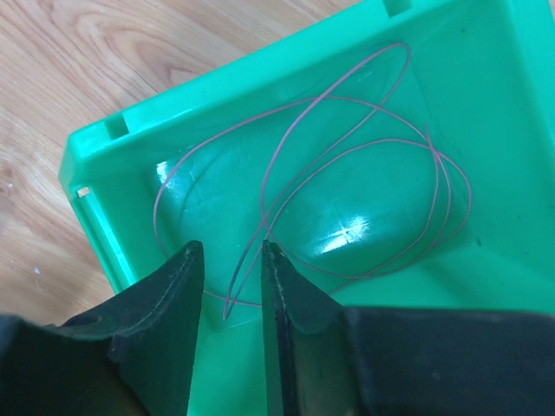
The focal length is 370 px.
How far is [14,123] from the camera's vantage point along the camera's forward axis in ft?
0.625

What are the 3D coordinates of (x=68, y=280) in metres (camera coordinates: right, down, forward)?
(-0.122, 0.042, 0.205)

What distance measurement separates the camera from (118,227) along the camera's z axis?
158 mm

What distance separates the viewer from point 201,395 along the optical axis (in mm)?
161

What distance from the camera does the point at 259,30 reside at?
0.181 metres

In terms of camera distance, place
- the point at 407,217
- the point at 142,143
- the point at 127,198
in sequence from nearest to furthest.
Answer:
the point at 142,143
the point at 127,198
the point at 407,217

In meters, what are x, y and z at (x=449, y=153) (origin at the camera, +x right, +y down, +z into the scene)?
(0.078, -0.025, 0.177)

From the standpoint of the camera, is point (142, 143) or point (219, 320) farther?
point (219, 320)

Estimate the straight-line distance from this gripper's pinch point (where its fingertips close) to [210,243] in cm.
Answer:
5.3

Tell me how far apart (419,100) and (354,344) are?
17.1 centimetres

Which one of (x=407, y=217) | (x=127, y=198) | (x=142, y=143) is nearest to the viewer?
(x=142, y=143)

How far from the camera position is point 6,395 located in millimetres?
32

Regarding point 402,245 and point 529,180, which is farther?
point 402,245

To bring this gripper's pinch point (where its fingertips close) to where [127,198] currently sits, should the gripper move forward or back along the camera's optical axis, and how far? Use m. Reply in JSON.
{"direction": "forward", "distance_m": 0.023}

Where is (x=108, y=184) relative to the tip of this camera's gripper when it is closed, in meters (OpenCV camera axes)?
(-0.055, -0.028, 0.011)

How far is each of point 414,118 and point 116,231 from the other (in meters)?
0.147

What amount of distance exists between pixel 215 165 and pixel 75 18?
0.105 metres

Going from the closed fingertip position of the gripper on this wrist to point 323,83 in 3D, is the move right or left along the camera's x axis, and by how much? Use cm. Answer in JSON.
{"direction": "right", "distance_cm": 3.8}

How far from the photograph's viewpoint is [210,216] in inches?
7.68

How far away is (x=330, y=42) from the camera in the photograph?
10.7 cm

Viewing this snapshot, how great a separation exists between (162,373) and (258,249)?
0.124 m

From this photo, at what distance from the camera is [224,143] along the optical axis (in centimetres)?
18.7

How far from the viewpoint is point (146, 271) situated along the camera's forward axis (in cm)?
16.4

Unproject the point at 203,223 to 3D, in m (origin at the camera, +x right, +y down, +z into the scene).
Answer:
(-0.040, 0.008, 0.196)

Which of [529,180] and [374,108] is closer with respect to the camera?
[529,180]

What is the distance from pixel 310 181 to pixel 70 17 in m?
0.150

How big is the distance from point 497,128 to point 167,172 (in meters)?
0.144
